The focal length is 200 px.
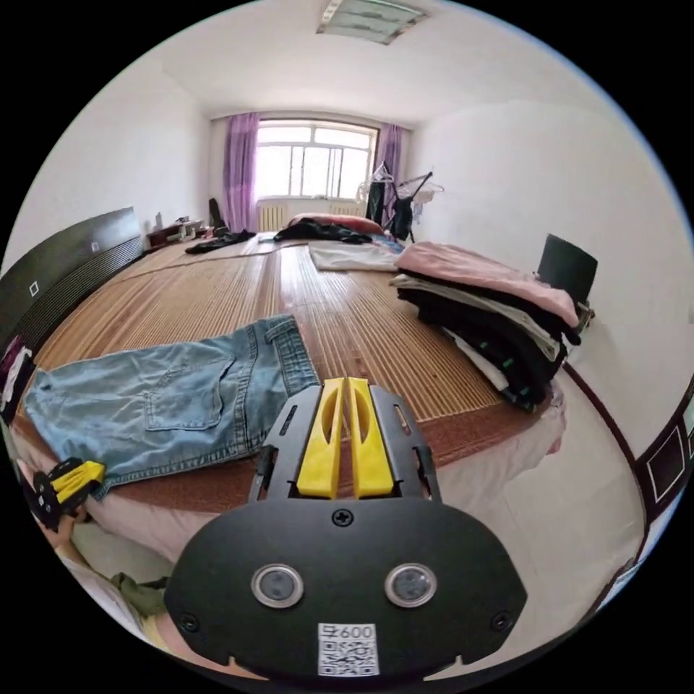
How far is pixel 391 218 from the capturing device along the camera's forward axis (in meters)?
3.195

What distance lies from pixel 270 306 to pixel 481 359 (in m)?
0.703

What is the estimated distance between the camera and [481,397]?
42.8 cm

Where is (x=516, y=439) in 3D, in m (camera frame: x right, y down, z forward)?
(0.375, 0.181, 0.341)

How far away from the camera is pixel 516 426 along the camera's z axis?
0.365 m

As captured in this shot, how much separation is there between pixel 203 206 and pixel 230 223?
85.7cm

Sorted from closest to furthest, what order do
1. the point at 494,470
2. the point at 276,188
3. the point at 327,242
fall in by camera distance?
the point at 494,470, the point at 327,242, the point at 276,188

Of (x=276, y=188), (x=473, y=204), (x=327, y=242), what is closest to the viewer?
(x=327, y=242)

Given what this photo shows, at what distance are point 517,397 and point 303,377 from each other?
52.2cm

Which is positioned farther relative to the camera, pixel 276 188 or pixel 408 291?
pixel 276 188

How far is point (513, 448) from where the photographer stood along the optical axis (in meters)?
0.325

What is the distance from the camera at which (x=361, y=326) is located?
23.63 inches

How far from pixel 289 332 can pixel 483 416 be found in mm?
470

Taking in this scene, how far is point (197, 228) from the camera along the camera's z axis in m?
2.431

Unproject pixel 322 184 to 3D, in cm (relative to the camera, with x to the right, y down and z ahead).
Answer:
(-63.0, -439.3, 412.9)

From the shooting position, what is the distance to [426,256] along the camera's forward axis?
0.605 metres

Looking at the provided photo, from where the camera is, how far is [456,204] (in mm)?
2835

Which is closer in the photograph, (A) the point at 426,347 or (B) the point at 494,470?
(B) the point at 494,470

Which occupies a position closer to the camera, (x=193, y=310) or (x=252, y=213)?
(x=193, y=310)

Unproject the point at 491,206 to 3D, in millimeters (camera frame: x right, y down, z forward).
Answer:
(2277, -2371, 2217)

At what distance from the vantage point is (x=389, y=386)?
0.426 meters

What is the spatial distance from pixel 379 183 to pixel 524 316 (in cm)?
378.9

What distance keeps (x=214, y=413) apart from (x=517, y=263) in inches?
142.47
